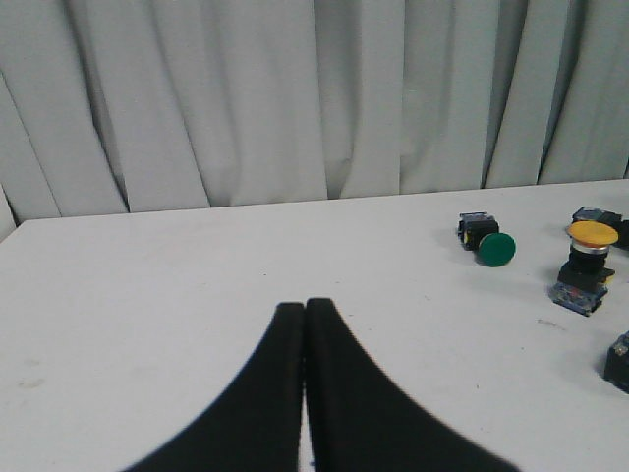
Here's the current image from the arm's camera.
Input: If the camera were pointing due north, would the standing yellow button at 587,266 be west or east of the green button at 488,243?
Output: east
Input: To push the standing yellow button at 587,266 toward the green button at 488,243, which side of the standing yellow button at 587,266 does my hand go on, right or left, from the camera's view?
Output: right
